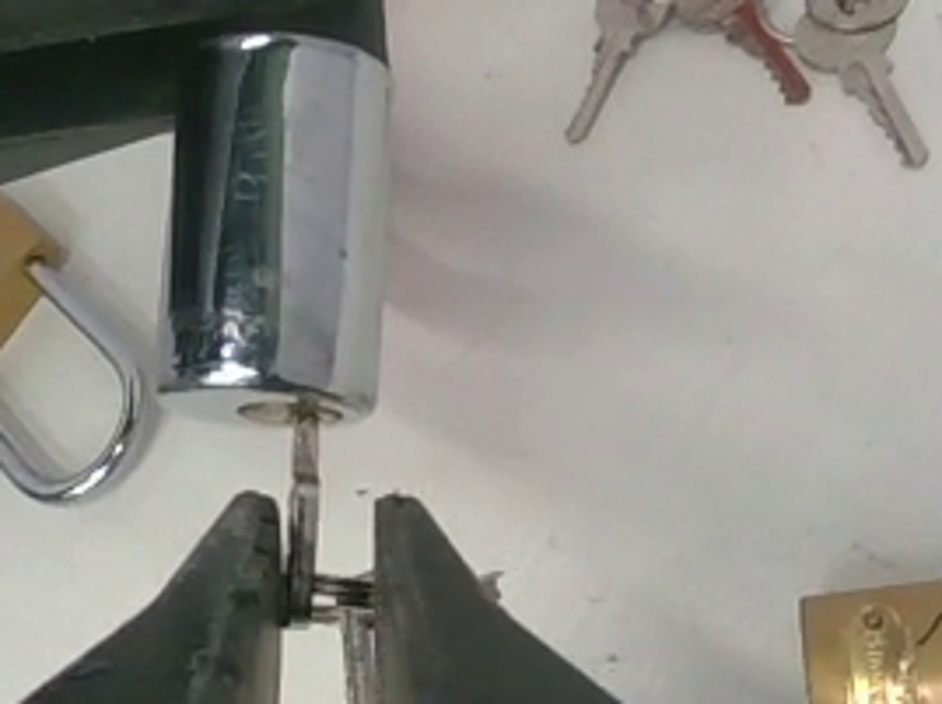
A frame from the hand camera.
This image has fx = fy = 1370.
**Question:** What is the maximum extent of the chrome cylinder at pixel 278,250?
**Answer:** 1.6 inches

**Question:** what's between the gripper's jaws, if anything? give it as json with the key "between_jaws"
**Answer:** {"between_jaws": "a key sticking into the lock, with a metal ring attached"}

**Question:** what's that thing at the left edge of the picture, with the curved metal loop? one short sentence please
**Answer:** it's a brass-coloured padlock with a shiny metal shackle.

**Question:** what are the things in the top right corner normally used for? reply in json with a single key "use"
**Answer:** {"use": "opening locks"}

